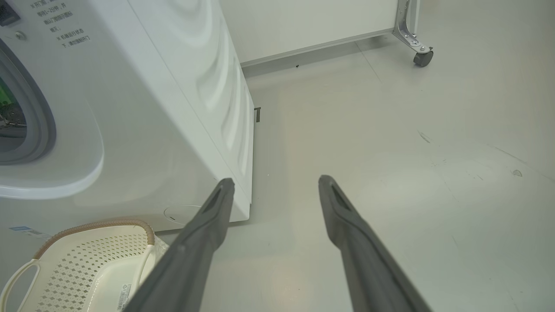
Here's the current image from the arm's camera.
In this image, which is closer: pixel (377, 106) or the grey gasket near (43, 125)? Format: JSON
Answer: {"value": "grey gasket near (43, 125)"}
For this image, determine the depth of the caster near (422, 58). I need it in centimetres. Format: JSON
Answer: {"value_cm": 72.2}
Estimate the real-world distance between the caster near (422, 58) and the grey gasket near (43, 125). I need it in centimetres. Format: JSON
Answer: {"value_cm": 98.0}
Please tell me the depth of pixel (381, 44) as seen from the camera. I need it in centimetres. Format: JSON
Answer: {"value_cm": 88.4}
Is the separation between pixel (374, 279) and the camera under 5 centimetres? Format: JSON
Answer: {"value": false}
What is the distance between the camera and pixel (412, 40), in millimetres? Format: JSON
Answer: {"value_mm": 752}
